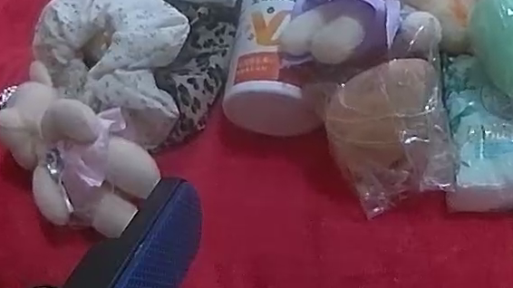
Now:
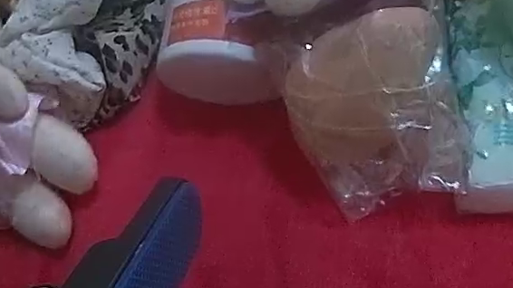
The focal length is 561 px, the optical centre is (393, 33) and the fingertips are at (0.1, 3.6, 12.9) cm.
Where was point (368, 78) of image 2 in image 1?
[385, 107]
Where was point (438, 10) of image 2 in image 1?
[435, 61]
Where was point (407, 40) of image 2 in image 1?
[413, 81]
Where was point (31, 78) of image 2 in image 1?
[121, 104]
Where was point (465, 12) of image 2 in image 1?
[456, 65]
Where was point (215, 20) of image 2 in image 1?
[271, 67]
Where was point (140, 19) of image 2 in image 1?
[206, 67]
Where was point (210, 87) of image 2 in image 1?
[265, 120]
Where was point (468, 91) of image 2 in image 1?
[457, 120]
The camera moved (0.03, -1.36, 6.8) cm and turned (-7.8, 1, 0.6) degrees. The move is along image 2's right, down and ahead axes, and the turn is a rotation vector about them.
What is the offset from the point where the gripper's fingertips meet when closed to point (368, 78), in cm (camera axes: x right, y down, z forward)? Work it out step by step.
Same point in image 1: (385, 107)
Lens distortion: small
Without the rotation = (385, 107) rotated by (7.8, -1, -0.6) degrees = (376, 30)
Shift in y = 30 − 78 = -48 px
Pixels from centre = 30 − 33 = -3 px
Depth = (focal length × move down − pixels from centre × move ahead) / shift = (561 × (-1.36) − (-3) × 6.8) / (-48) = (-762.96 − (-20.4)) / (-48) = -742.56 / (-48) = 15.5 cm
Right of the camera = (x − centre x) × depth / focal length = (368 − 393) × 15.5 / 561 = -0.7 cm
Down from the camera = (y − centre y) × depth / focal length = (78 − 33) × 15.5 / 561 = 1.2 cm
From the fingertips = (right, down, depth) − fingertips = (-0.7, 1.2, 15.5) − (0.1, 3.6, 12.9) = (-0.8, -2.4, 2.6) cm
Would closing now pinch that exact spot? no
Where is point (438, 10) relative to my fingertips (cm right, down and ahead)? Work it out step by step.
Same point in image 1: (435, 61)
Lens distortion: small
Without the rotation = (435, 61) rotated by (7.8, -1, -0.6) degrees = (425, -16)
Shift in y = -16 − 10 = -26 px
Pixels from centre = -16 − 33 = -49 px
Depth = (focal length × move down − pixels from centre × move ahead) / shift = (561 × (-1.36) − (-49) × 6.8) / (-26) = (-762.96 − (-333.2)) / (-26) = -429.76 / (-26) = 16.5 cm
Right of the camera = (x − centre x) × depth / focal length = (438 − 393) × 16.5 / 561 = 1.3 cm
Down from the camera = (y − centre y) × depth / focal length = (10 − 33) × 16.5 / 561 = -0.7 cm
From the fingertips = (right, down, depth) − fingertips = (1.3, -0.7, 16.5) − (0.1, 3.6, 12.9) = (1.2, -4.3, 3.6) cm
Would closing now pinch that exact spot? no
